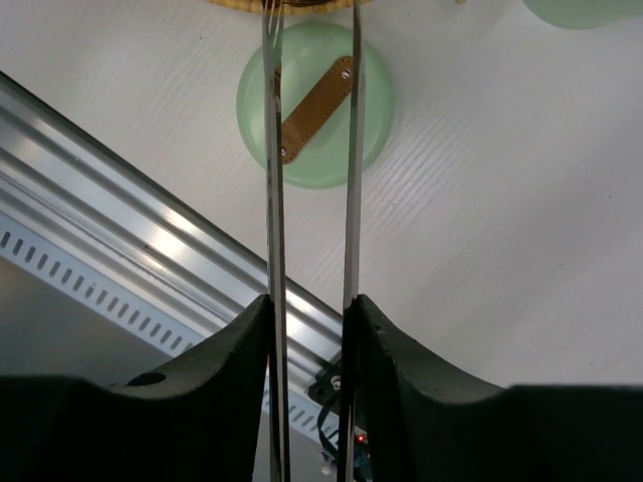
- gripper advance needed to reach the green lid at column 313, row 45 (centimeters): 17.1
